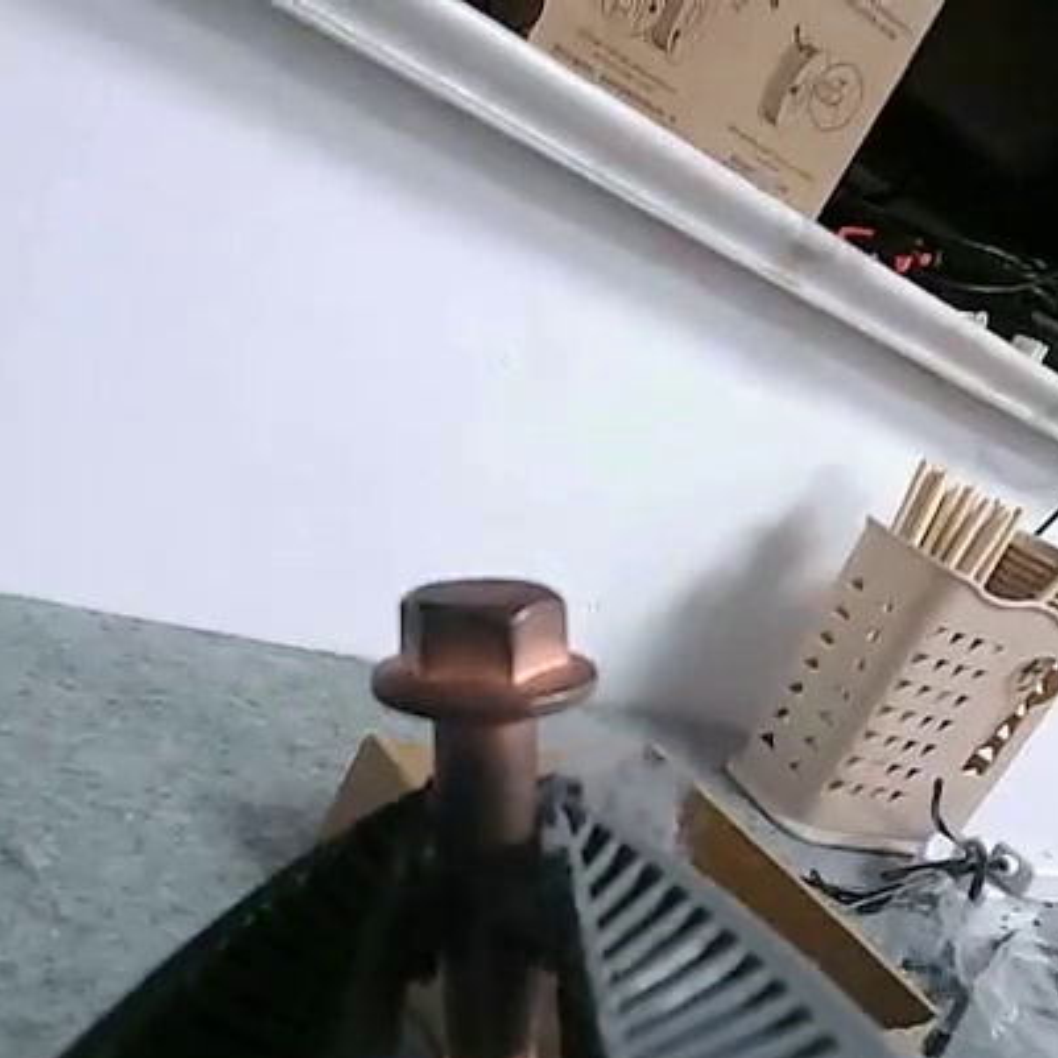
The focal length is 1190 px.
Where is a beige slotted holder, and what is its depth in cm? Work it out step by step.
Position in the image: (922, 660)
Edge pixels: (833, 843), (980, 586)
Span in the image = √((980 - 833)² + (843 - 586)²) = 296 px
True span ≈ 15.9 cm
Depth = focal length × true span / span in the image = 1190 × 15.9 / 296 = 63.9 cm
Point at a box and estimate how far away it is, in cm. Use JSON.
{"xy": [774, 85], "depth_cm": 55.7}
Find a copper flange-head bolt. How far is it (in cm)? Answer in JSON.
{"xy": [486, 666], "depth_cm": 11.6}
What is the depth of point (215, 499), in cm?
48.9
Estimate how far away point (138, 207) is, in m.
0.42
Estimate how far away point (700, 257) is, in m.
0.55
